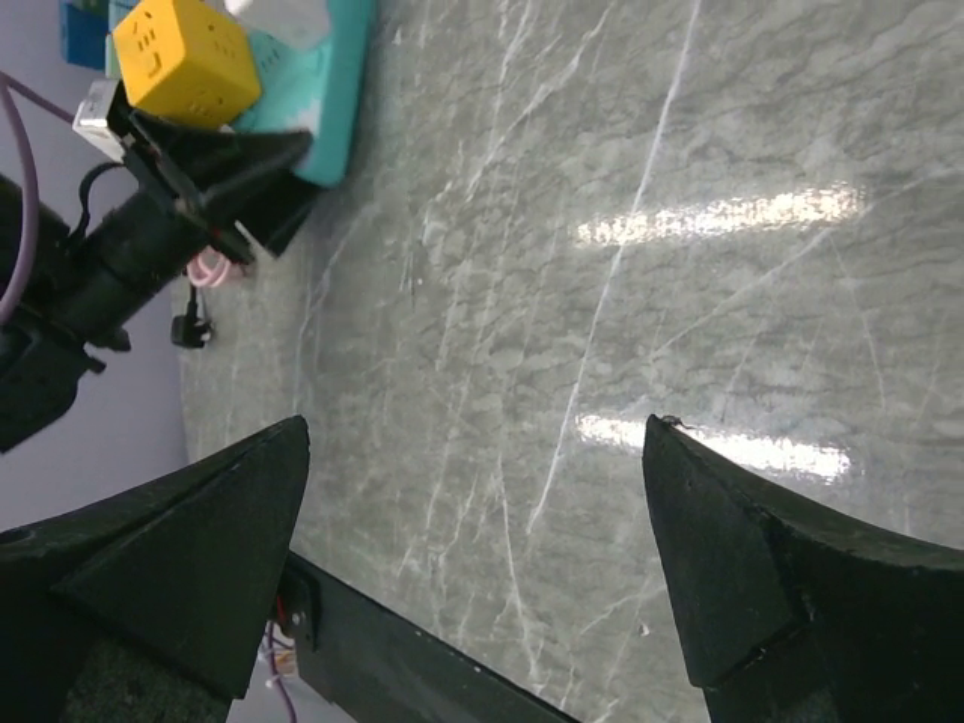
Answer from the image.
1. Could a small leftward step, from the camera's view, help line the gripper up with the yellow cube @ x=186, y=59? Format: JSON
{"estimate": "yes"}
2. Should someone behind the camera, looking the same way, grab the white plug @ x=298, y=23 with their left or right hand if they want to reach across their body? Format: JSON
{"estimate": "right"}
